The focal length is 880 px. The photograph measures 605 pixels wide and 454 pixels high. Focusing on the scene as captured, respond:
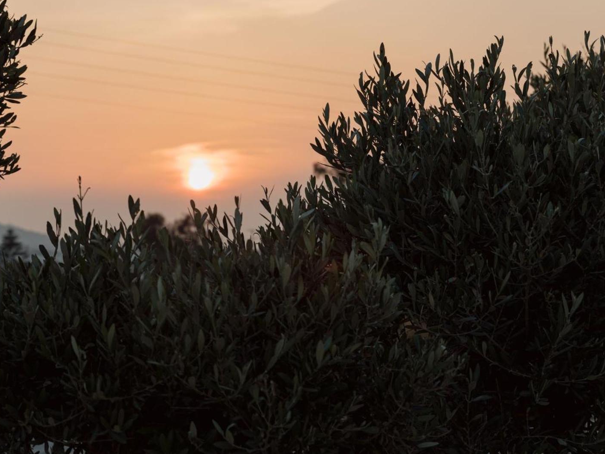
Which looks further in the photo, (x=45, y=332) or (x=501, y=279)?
(x=501, y=279)

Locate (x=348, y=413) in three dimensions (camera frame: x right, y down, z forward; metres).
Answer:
(0.23, 0.92, 4.37)

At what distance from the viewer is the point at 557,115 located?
5.97 meters

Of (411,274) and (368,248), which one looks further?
(411,274)

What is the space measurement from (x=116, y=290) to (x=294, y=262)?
2.99 feet

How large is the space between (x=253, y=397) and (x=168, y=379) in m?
0.42

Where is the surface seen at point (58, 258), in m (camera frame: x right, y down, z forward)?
(-1.28, 0.16, 4.54)

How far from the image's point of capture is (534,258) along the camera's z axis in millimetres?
5144

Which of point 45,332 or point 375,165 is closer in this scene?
point 45,332

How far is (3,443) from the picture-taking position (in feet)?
15.1

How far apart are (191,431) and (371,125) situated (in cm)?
269

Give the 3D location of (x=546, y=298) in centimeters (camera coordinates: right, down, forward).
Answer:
(141, 41, 516)

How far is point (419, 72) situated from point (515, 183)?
125 cm

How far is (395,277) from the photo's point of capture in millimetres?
5197

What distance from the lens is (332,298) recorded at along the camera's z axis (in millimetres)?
4371

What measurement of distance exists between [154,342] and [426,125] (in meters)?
2.53

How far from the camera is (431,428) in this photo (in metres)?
4.68

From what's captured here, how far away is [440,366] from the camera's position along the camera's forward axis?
4.58 metres

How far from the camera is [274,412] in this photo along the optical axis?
4151mm

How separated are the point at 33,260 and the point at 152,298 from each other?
864 millimetres

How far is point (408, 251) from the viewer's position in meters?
5.42
